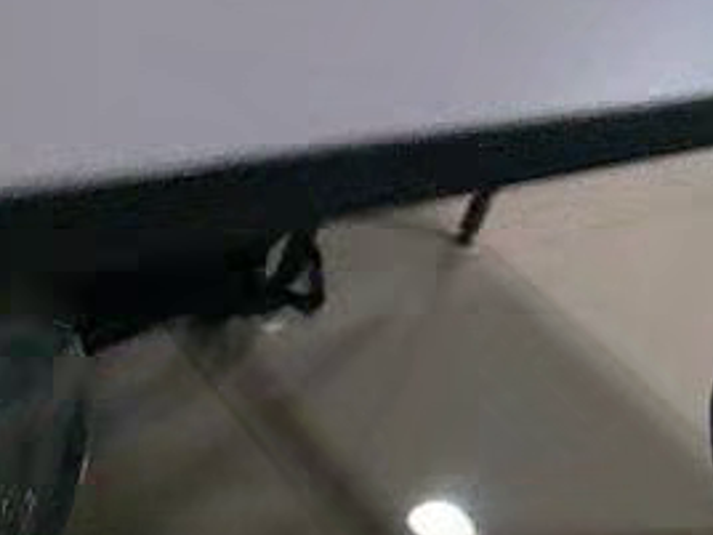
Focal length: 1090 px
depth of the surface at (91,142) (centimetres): 17.8
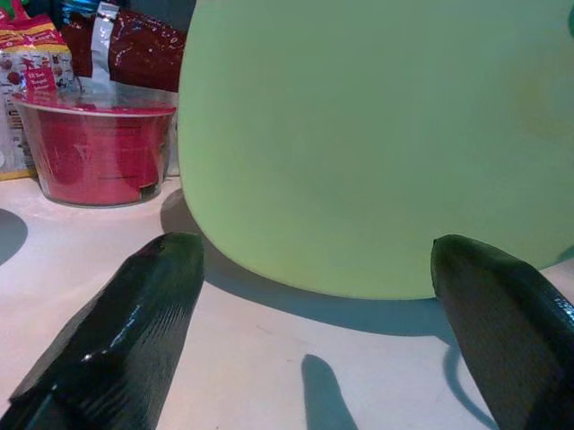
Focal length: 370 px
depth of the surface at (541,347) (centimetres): 6.1
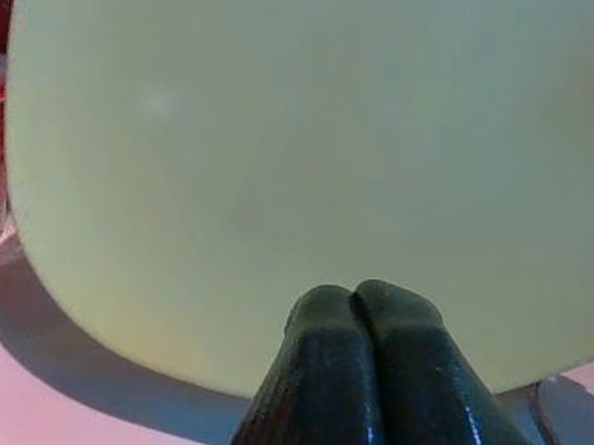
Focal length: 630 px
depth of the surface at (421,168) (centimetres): 17.7
